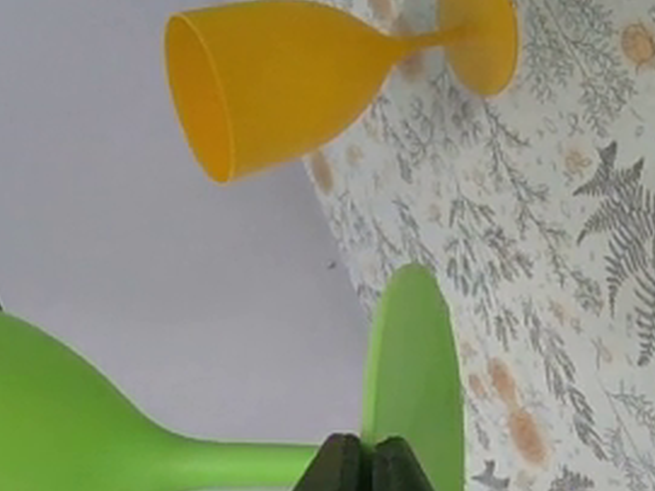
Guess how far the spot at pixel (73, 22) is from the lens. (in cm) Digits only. 82.5
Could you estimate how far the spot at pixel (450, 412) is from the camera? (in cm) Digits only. 18.6
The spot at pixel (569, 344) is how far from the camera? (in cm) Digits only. 53.7
